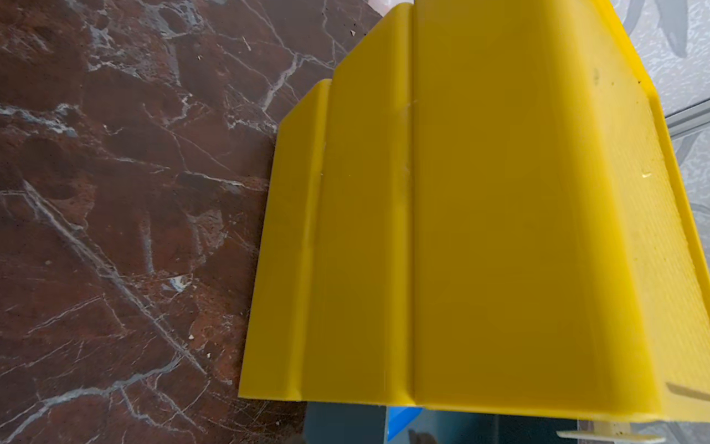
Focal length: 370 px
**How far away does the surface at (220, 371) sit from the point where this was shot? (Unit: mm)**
238 millimetres

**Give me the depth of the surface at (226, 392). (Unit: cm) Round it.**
24 centimetres

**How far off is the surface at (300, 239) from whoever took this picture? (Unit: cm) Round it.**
22 centimetres

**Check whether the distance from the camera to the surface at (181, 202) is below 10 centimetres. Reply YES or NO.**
NO

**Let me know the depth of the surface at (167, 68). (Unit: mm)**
276 millimetres

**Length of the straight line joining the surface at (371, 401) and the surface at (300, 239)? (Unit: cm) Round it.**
10 centimetres

